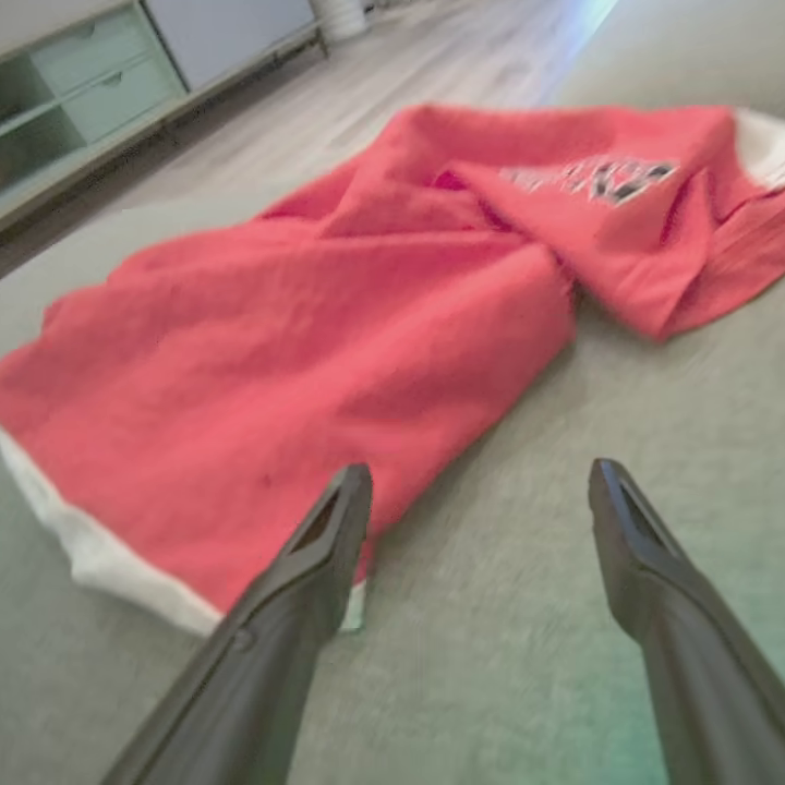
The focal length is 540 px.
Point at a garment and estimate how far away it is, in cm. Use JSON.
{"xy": [323, 336], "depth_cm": 18.3}
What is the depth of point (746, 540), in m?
0.130
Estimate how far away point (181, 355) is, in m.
0.191
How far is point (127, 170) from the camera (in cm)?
206.9
